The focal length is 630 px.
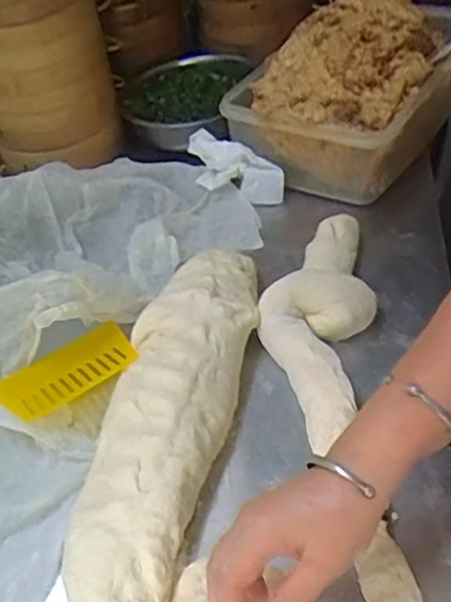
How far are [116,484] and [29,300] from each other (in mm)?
215

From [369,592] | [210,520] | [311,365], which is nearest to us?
[369,592]

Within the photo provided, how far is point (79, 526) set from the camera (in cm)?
45.4

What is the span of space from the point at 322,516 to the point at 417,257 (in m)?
0.412

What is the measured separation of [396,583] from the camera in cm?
42.4

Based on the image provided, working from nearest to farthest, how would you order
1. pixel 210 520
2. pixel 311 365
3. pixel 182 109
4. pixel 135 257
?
pixel 210 520
pixel 311 365
pixel 135 257
pixel 182 109

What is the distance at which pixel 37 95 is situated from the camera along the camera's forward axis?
2.677 ft

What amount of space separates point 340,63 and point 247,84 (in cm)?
11.5

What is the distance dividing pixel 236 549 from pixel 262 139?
0.550 metres

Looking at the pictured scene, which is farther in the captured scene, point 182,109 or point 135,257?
point 182,109

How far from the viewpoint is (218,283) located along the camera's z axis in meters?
0.622

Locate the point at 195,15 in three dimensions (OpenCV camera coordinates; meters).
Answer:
(-0.050, -0.433, 1.047)

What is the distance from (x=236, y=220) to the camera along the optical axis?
0.780 meters

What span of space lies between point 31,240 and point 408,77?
459 millimetres

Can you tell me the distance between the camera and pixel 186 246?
2.441 feet

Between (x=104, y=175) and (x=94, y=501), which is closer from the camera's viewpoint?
(x=94, y=501)

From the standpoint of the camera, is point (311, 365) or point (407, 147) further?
point (407, 147)

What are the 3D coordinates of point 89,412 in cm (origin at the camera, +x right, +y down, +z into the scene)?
(-12.9, 10.6, 58.3)

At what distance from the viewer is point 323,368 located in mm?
564

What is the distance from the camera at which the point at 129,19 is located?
0.914 metres

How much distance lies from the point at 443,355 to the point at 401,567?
0.157 metres

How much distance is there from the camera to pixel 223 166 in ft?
2.642

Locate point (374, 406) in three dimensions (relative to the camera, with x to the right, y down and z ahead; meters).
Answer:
(0.092, 0.067, 0.397)
